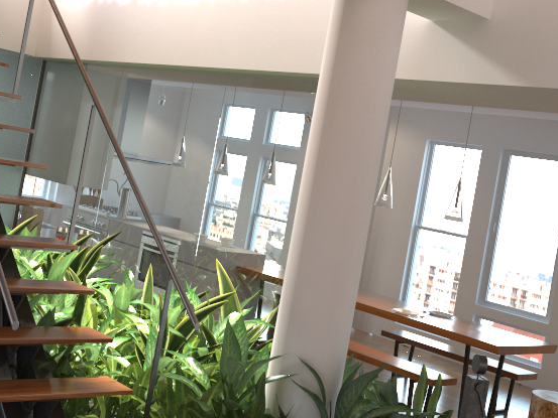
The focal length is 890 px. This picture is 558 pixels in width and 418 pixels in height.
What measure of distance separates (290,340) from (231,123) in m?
2.18

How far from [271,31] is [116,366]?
7.06 feet

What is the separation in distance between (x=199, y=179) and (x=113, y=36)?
1.42 meters

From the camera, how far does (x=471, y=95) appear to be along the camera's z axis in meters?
4.76

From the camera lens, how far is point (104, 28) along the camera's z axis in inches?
259

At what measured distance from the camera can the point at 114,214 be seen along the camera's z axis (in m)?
6.50

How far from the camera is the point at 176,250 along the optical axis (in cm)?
596

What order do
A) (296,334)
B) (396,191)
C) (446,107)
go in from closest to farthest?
(296,334), (446,107), (396,191)

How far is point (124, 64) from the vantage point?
6572 mm

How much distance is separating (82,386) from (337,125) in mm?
1505

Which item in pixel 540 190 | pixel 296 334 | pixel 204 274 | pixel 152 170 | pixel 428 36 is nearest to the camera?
pixel 296 334

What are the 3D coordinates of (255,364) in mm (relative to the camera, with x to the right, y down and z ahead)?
(-97, 637, 3736)

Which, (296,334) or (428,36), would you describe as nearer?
(296,334)

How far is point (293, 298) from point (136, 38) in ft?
10.1

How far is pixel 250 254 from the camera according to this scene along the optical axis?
5455 millimetres

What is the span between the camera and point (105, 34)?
6.56 metres

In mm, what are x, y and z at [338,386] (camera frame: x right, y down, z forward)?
(252, 755, 3900)

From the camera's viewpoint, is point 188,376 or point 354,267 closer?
point 354,267

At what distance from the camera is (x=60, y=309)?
4.81 metres

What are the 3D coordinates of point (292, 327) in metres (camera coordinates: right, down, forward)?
(0.05, 0.50, 3.83)

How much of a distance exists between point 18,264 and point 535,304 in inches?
229

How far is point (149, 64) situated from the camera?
6219 mm

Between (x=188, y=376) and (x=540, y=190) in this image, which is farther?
(x=540, y=190)
